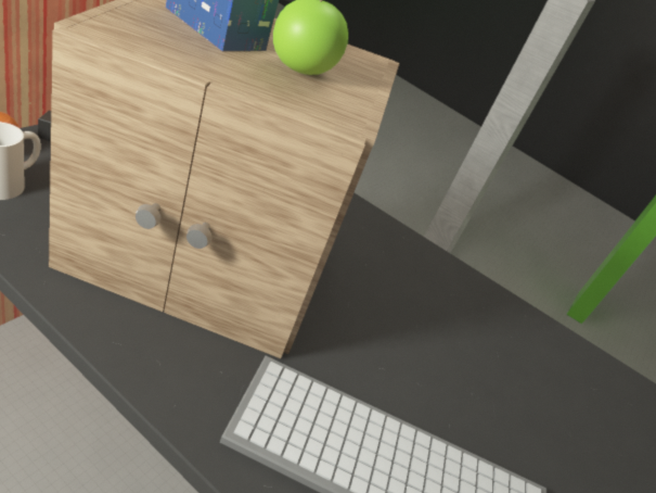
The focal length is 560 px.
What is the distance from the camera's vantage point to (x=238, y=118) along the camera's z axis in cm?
53.8

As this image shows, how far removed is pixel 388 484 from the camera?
600 mm

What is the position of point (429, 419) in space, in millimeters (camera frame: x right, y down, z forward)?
(125, 215, 709)

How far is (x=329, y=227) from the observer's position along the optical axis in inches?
23.06

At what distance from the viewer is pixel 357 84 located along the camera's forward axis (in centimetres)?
65.3

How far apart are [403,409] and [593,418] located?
0.955 feet

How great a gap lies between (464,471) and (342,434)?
0.473ft

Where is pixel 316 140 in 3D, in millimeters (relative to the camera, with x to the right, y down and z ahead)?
(-12, -101, 536)

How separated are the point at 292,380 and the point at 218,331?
114mm

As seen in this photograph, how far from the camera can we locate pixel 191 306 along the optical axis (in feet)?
2.248

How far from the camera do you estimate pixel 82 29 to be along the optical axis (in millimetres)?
542

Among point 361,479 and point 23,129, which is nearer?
point 361,479

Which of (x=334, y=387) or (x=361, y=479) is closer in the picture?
(x=361, y=479)

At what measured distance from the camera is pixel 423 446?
0.654 metres

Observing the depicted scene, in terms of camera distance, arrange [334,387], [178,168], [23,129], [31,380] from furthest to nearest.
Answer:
1. [31,380]
2. [23,129]
3. [334,387]
4. [178,168]

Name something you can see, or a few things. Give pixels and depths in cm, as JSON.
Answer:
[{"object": "box", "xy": [226, 8], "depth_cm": 58.7}, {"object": "keyboard", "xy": [372, 456], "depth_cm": 61.8}]

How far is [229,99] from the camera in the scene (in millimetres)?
529

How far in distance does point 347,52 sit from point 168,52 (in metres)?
0.262
